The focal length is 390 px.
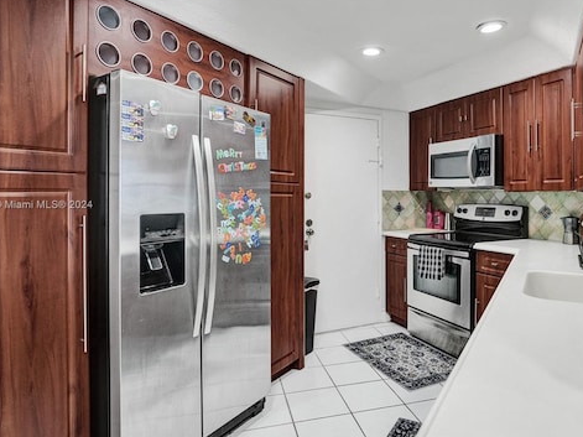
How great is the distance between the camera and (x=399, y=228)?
166 inches

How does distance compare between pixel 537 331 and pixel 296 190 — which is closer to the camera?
pixel 537 331

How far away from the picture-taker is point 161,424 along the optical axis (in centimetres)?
182

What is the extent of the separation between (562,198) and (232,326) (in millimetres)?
2806

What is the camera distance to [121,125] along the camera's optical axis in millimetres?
1623

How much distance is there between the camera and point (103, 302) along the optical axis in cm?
170

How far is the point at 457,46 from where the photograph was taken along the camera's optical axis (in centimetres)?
281

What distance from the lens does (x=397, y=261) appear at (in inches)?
152

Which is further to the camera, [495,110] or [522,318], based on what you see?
[495,110]

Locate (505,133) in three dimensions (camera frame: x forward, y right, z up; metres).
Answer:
(3.11, 1.79, 0.71)

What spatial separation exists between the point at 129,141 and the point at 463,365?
145 centimetres

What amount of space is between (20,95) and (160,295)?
3.01 feet

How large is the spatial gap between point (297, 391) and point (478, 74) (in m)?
2.84

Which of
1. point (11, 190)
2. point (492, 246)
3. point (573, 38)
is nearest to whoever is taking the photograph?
point (11, 190)

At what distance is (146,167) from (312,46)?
1.68 metres

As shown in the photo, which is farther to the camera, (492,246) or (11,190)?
(492,246)

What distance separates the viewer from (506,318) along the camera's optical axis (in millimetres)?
1111

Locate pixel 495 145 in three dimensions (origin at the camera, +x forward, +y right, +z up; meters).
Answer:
(3.12, 1.71, 0.61)

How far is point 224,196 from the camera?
2.07 m

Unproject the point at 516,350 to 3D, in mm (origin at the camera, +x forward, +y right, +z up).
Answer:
(889, 531, -311)

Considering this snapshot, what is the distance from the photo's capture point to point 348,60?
10.4 ft

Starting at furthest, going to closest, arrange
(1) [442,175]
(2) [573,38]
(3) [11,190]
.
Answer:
(1) [442,175] → (2) [573,38] → (3) [11,190]

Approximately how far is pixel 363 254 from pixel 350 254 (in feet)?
0.50
